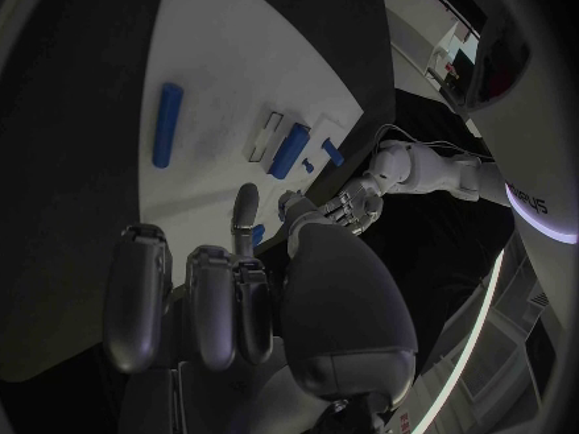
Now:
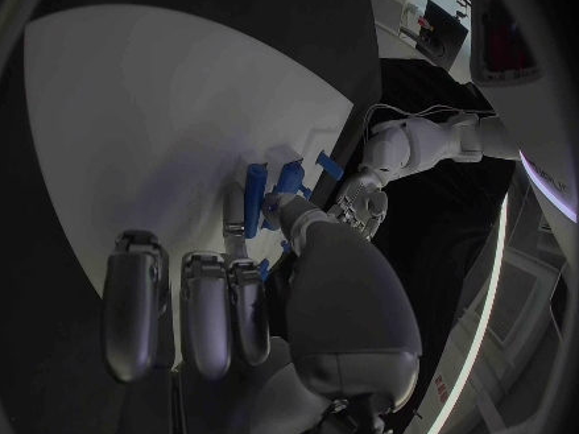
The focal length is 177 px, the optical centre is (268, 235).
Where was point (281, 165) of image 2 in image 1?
[292, 123]
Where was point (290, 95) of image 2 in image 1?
[309, 75]
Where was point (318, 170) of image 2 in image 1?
[324, 156]
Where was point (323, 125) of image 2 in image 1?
[333, 116]
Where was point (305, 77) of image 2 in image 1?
[323, 66]
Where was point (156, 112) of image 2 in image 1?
[224, 42]
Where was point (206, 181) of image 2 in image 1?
[238, 107]
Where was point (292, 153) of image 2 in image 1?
[302, 120]
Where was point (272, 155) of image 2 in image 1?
[287, 114]
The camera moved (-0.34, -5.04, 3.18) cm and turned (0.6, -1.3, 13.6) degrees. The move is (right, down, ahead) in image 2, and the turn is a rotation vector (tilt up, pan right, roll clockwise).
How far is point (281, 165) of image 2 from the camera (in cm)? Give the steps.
Match in image 1: (292, 123)
Lens distortion: too large to triangulate
Estimated depth ≈ 13.8 cm
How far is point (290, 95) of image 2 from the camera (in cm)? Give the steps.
Match in image 1: (309, 75)
Lens distortion: too large to triangulate
Estimated depth ≈ 12.4 cm
